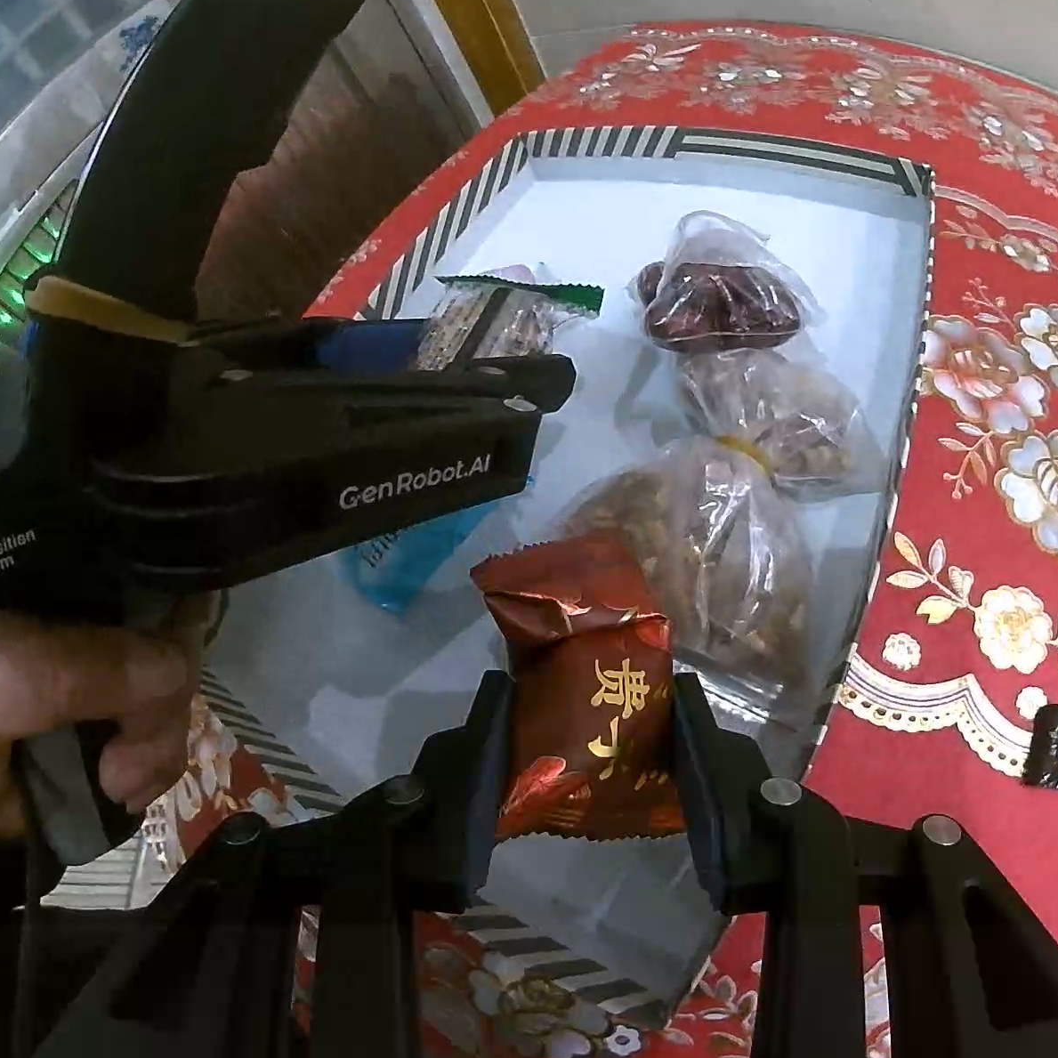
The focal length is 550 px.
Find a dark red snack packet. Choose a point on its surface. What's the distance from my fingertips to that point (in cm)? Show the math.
Where the fingertips would meet: at (592, 710), depth ≈ 12.9 cm
Dark red snack packet: at (582, 625), depth ≈ 11.1 cm
Ahead = object depth − fingertip depth = 11.1 − 12.9 = -1.8 cm
Right of the fingertips ≈ -0.2 cm
Down from the fingertips ≈ -2.3 cm
Distance = √(ahead² + right² + down²) = √((-1.8)² + (-0.2)² + (-2.3)²) = 2.9 cm
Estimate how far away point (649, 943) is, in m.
0.134
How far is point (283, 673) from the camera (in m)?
0.199
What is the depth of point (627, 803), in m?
0.103
